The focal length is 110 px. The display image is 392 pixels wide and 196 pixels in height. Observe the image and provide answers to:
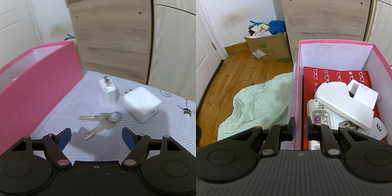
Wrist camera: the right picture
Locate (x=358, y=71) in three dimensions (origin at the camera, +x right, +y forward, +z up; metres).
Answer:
(0.187, 0.282, 0.075)

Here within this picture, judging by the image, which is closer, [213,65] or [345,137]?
[345,137]

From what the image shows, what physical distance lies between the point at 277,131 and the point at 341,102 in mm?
168

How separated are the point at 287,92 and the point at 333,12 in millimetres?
538

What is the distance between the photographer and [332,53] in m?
0.27

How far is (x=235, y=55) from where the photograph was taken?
42.40 inches

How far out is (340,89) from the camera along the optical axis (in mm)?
250

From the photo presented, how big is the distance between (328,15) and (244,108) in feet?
2.31

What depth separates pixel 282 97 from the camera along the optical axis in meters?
0.69

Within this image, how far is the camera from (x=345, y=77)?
0.931ft

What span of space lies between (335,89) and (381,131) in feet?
0.48

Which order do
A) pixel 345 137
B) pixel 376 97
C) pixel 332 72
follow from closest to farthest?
pixel 345 137 < pixel 376 97 < pixel 332 72

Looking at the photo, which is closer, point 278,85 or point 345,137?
point 345,137

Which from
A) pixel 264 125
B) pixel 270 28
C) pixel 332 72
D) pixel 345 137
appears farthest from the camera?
pixel 270 28

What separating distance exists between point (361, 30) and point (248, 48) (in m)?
1.07

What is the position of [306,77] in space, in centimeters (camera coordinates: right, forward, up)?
(3.1, 27.7, 5.2)

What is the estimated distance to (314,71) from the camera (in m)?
0.29

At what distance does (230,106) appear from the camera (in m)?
0.73

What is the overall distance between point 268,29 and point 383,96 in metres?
0.86

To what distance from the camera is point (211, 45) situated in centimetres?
84.8

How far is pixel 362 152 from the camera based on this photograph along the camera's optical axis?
0.173 feet

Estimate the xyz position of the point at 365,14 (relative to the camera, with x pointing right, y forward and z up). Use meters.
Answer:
(0.359, 0.362, 0.425)

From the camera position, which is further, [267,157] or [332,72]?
[332,72]
